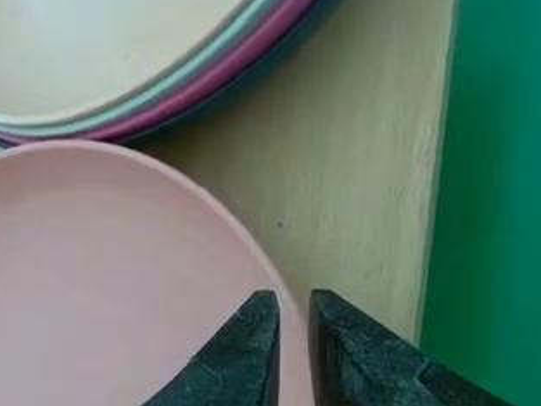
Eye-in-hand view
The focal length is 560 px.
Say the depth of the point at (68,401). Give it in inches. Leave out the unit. 6.7
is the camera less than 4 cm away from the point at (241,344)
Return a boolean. False
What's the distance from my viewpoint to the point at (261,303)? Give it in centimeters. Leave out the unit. 9.8
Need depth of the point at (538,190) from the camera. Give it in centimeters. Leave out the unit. 27.5
